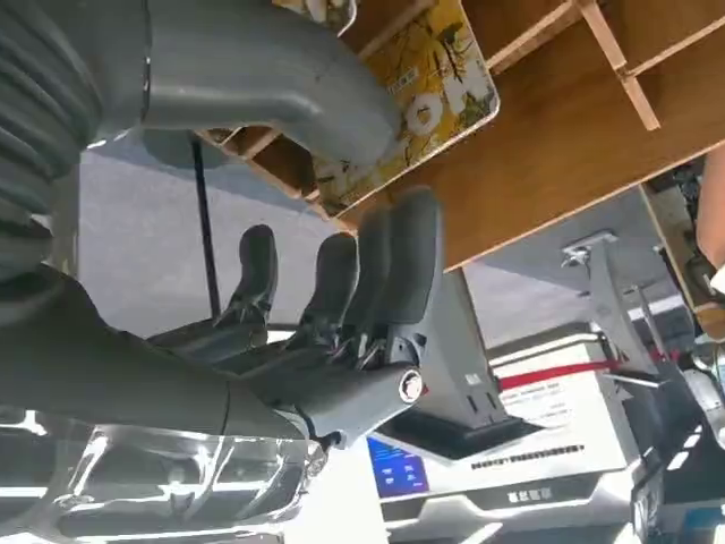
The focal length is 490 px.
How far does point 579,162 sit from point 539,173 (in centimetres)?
1.4

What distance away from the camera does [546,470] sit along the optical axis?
5.623 metres

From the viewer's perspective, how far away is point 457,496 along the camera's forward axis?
592.7cm

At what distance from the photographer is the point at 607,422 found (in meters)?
5.501

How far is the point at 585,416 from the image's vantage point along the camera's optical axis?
18.303 ft

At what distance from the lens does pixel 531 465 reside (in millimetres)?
5683

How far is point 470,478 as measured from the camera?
5.885 meters

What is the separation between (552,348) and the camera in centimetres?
579.0

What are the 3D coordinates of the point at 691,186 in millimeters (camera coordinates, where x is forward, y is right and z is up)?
(1982, 1387, 361)

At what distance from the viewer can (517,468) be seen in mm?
5728

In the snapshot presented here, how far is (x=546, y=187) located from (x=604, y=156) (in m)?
0.021

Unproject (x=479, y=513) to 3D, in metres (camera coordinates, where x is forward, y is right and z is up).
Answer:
(5.799, 1.421, -2.928)

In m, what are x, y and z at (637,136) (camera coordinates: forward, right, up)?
(0.156, 0.090, 0.045)

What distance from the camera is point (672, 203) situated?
7.866 ft

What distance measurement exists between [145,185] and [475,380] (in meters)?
1.246
